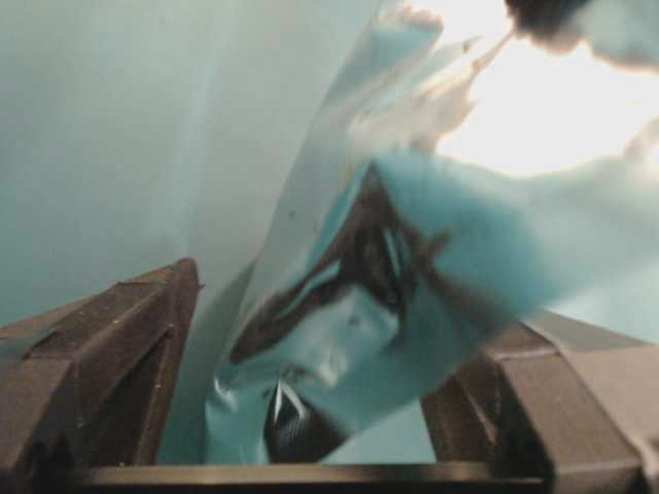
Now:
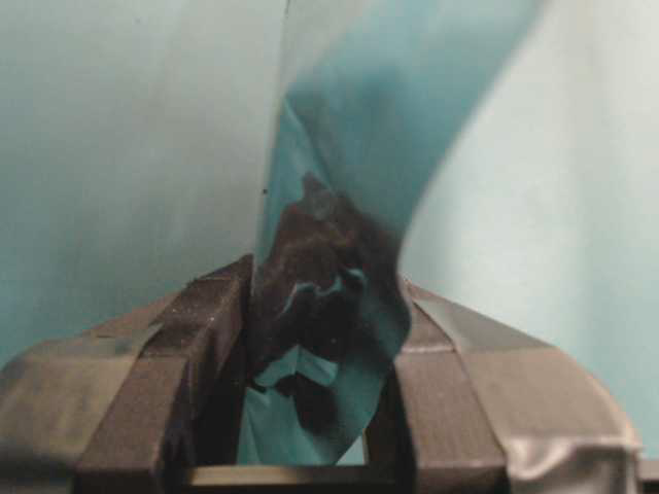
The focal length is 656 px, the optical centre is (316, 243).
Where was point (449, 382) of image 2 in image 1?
moved
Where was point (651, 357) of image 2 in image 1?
out of view
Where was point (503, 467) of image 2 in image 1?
on the gripper
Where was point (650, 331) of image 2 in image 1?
out of view
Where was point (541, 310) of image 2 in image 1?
hidden
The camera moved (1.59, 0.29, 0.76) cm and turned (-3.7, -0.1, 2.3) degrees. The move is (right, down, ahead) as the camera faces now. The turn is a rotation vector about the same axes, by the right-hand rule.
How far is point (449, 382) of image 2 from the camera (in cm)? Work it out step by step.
Match in image 1: it moved, so can't triangulate
Depth ≈ 7.9 cm
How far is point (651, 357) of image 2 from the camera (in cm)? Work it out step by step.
Match in image 1: out of view, so can't triangulate
Depth ≈ 19.1 cm
